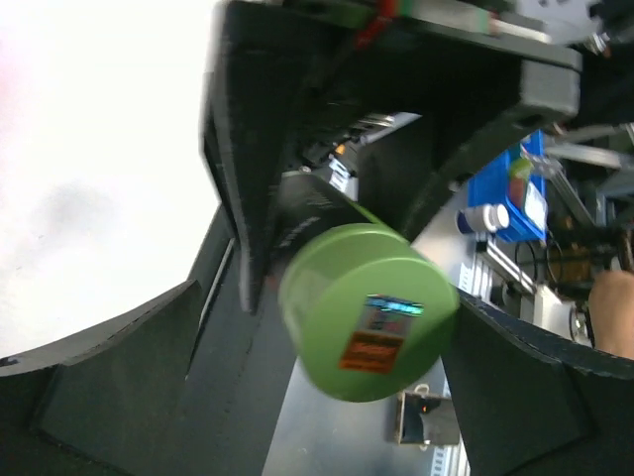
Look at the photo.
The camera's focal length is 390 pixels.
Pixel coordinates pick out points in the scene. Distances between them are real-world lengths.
The estimated distance from the spot at pixel [468, 374] to the spot at pixel [378, 398] is 0.028 meters.
The spot at pixel [468, 374] sits 0.112 meters from the camera.
Of the spot at pixel [482, 458] and the blue bin @ [495, 183], the camera is closer to the spot at pixel [482, 458].
